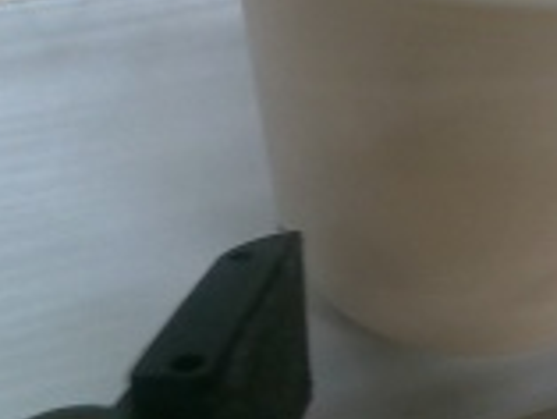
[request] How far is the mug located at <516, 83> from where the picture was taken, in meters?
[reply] 0.095m
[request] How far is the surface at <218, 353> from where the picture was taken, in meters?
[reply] 0.076m
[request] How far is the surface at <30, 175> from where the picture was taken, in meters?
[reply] 0.196m
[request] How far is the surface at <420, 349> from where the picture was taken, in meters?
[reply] 0.155m
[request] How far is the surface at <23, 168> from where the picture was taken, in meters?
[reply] 0.198m
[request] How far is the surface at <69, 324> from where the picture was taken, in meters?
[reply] 0.171m
